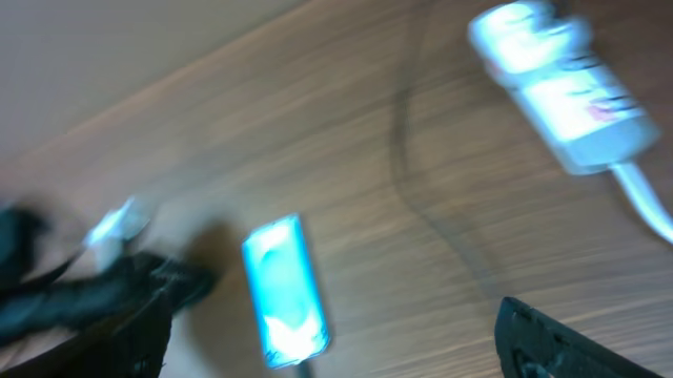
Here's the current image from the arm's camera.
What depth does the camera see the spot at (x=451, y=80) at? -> 39.6 cm.
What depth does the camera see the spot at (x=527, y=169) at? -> 33.7 cm.
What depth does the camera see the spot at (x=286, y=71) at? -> 48.4 cm.
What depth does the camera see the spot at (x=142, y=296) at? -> 30.6 cm.
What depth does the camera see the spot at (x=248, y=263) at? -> 40.0 cm.
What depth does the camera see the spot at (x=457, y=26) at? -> 41.9 cm.
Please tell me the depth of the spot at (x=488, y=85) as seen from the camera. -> 38.0 cm.
